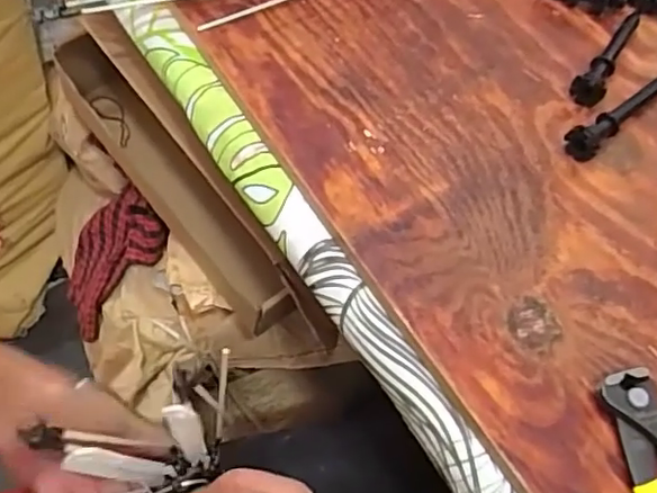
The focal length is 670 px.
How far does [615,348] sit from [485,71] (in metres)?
0.203

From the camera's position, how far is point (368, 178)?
39.8 cm

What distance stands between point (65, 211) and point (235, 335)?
53.1 cm

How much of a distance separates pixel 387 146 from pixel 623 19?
20.9cm

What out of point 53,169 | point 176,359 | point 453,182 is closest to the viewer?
point 453,182

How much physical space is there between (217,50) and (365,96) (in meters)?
0.104

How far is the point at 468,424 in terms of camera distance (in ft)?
1.112

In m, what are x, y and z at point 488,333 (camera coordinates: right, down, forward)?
(0.084, 0.046, 0.352)

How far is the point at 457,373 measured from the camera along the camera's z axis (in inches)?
13.35

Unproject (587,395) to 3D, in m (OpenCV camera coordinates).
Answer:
(0.131, 0.075, 0.336)

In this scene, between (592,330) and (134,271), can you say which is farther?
(134,271)

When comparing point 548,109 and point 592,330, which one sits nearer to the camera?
point 592,330

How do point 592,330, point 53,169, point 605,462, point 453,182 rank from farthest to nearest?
point 53,169
point 453,182
point 592,330
point 605,462

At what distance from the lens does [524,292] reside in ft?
1.196

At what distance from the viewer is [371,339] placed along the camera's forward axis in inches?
14.68

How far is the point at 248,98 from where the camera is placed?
42.7 centimetres

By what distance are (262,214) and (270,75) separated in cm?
9.4

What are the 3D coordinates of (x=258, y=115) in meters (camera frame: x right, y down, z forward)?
(-0.044, -0.082, 0.422)

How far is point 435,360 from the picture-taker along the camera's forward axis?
1.122 feet

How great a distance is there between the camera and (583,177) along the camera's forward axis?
1.329 feet

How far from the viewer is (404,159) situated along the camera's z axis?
16.04 inches

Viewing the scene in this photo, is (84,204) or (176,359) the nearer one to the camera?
(176,359)

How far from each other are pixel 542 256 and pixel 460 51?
163mm
